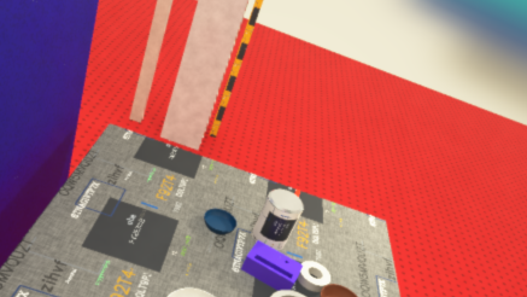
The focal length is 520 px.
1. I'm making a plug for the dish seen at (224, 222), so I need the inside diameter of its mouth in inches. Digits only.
2.7
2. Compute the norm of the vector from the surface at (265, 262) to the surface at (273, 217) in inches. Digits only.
3.5
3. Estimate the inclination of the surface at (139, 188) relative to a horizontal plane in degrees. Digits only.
0
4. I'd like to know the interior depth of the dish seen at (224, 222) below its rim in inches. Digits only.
0.5
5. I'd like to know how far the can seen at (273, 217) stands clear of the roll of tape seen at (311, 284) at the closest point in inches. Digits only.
2.2
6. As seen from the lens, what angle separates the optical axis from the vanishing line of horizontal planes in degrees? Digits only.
28
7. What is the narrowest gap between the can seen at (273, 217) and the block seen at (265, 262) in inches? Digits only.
1.0
